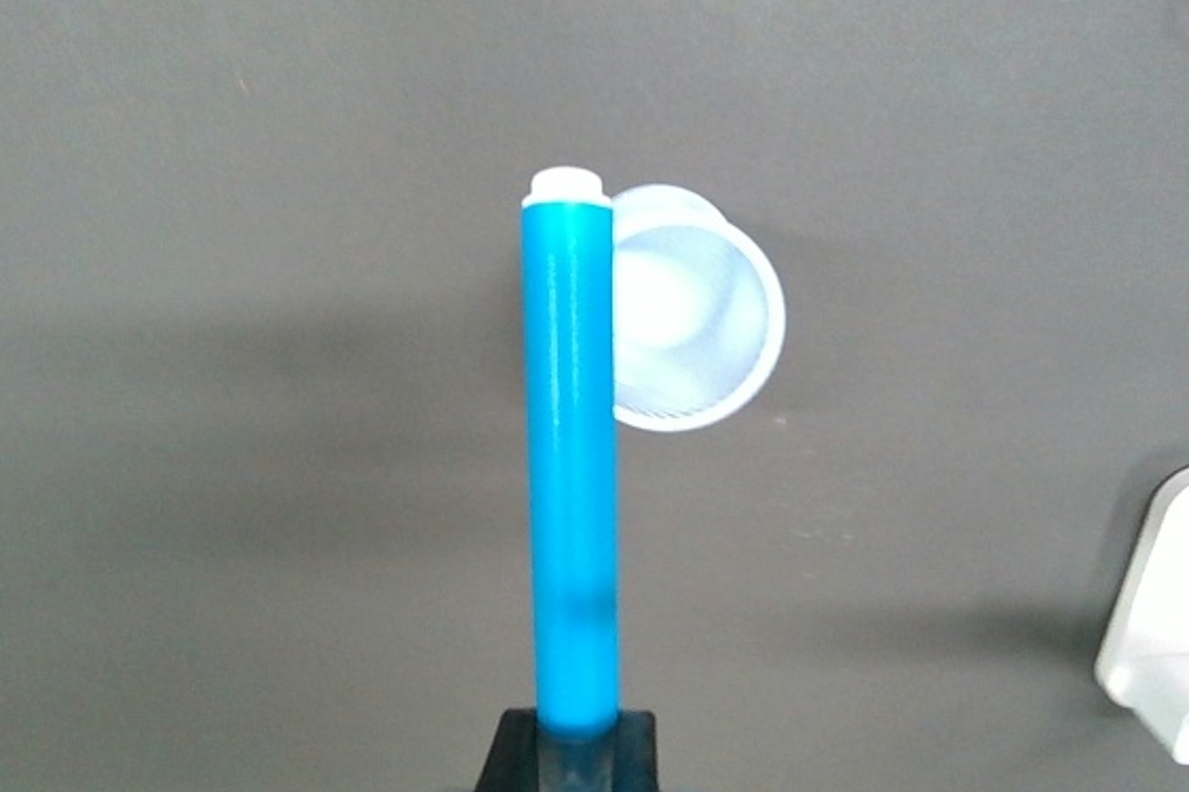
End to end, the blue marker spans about 10 centimetres.
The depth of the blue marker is 13 centimetres.
